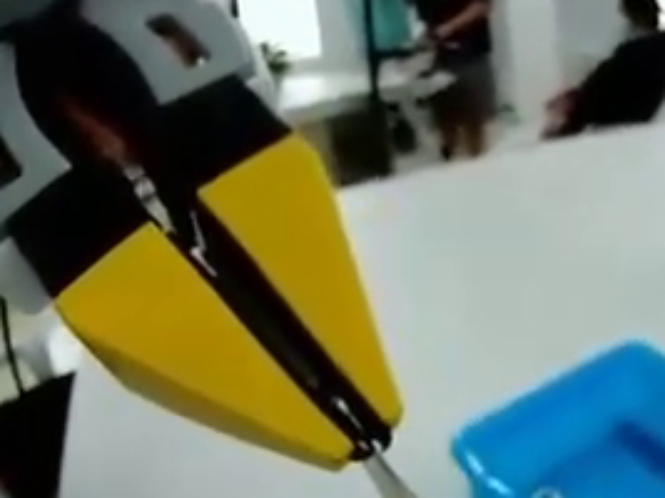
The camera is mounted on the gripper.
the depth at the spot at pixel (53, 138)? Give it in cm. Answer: Somewhere near 9.0 centimeters.
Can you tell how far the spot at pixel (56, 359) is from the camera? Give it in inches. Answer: About 31.9 inches.
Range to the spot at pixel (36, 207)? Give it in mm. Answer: That's 82 millimeters.
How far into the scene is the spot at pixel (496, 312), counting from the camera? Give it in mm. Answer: 393 millimeters, roughly.
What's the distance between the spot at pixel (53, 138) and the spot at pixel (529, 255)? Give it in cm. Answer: Best guess: 45.2 centimeters.
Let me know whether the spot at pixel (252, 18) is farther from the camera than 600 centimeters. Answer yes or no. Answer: no
